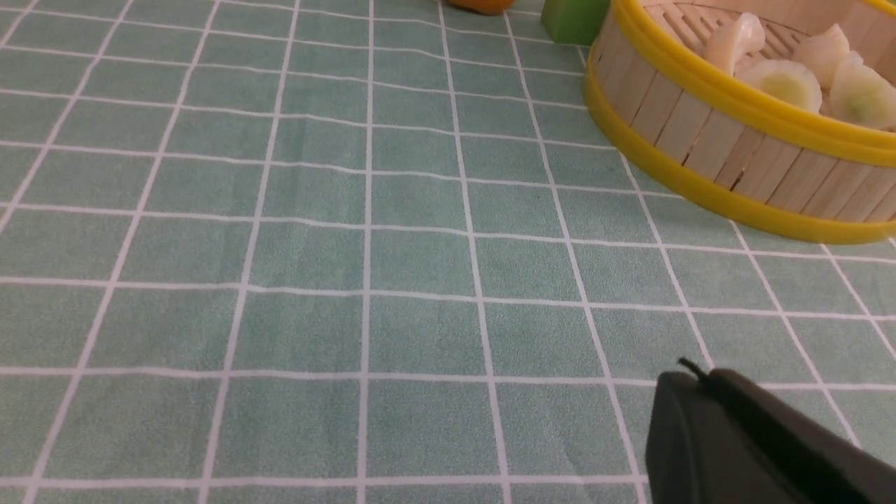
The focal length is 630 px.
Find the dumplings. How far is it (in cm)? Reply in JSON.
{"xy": [784, 80], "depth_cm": 34.6}
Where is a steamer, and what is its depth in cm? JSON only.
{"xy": [700, 127], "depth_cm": 31.8}
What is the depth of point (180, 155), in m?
0.29
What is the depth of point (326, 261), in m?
0.27
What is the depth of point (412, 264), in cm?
27.5
